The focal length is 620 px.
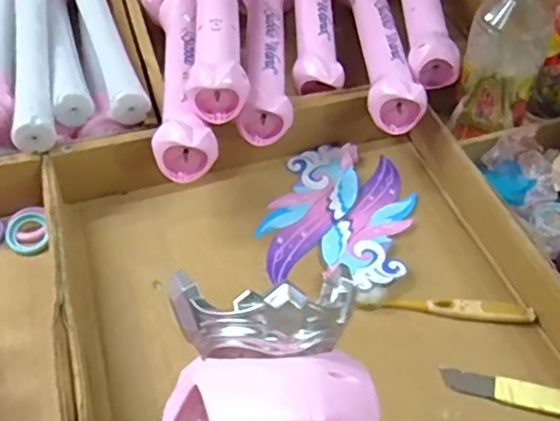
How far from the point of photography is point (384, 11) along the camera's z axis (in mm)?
633

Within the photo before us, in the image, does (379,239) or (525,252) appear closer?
(525,252)

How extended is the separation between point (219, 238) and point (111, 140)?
125 mm

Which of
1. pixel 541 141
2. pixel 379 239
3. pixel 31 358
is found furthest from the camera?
pixel 541 141

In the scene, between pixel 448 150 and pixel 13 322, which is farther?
pixel 448 150

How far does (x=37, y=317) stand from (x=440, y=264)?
1.060ft

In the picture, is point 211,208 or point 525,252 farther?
point 211,208

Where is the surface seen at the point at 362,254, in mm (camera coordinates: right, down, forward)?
(68, 37, 516)

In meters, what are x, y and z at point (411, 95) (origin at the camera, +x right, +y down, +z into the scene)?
(0.110, -0.095, 0.521)

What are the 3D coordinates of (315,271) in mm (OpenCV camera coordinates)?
(29, 50, 507)

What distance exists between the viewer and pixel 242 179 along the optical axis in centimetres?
58.2

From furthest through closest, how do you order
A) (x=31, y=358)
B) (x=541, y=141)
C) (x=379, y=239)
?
(x=541, y=141), (x=379, y=239), (x=31, y=358)

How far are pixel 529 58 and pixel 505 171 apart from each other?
0.10m

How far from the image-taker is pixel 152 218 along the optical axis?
0.55 m

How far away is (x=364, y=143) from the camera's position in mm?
624

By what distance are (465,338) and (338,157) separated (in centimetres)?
20.9

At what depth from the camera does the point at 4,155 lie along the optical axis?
1.740 ft

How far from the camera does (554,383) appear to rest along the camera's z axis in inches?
17.64

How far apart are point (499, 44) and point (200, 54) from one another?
0.865 ft

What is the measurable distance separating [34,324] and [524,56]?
46.4 centimetres

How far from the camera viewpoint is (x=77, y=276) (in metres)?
0.49

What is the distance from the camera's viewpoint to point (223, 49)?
50.4cm

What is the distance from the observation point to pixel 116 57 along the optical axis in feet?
1.93
